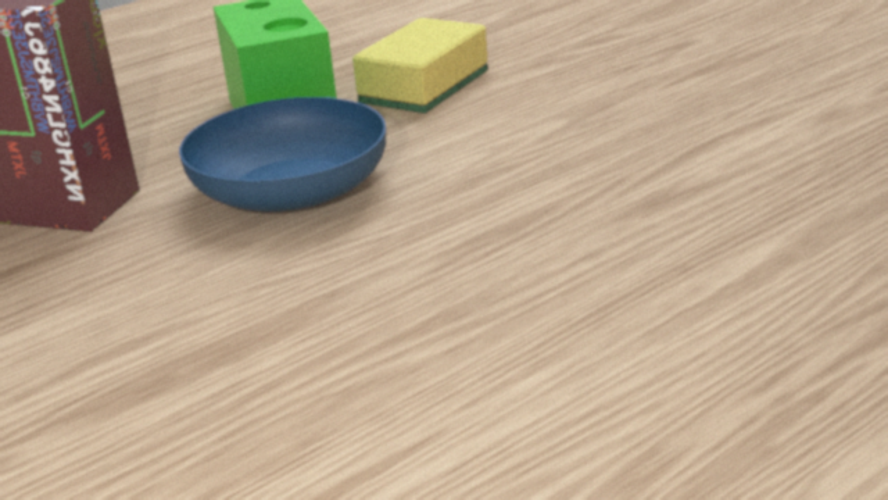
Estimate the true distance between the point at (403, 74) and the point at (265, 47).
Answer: approximately 4 inches
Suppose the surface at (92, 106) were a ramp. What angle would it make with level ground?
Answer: approximately 90°
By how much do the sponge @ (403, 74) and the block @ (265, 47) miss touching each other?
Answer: approximately 1 inch
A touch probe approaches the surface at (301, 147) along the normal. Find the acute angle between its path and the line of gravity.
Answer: approximately 29°
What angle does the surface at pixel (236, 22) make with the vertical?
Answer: approximately 90°
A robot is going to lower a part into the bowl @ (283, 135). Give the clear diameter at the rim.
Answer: approximately 5 inches
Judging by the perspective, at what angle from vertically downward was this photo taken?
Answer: approximately 61°
